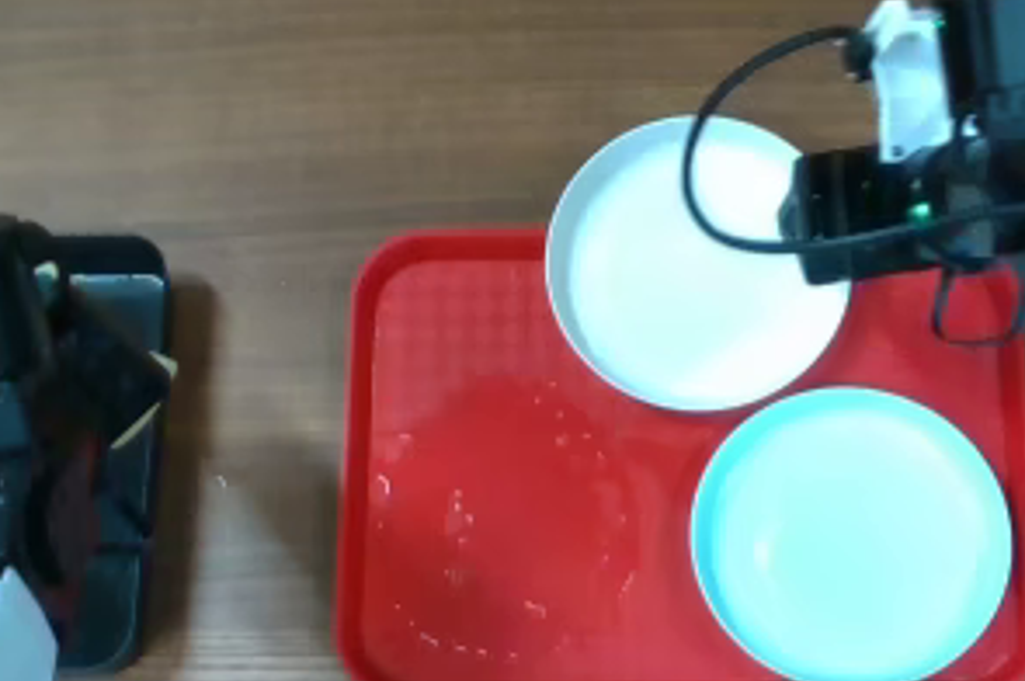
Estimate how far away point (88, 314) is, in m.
0.703
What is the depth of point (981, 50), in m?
0.707
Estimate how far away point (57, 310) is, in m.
0.699
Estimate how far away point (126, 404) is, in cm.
72.1
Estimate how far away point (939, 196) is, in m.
0.765
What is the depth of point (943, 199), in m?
0.762
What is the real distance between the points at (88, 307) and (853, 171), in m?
0.374
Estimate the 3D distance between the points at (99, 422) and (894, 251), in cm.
39.8
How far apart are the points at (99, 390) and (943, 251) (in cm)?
40.9
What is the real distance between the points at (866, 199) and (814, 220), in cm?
3.0
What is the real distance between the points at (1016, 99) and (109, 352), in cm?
41.7
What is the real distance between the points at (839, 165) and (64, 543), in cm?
42.9
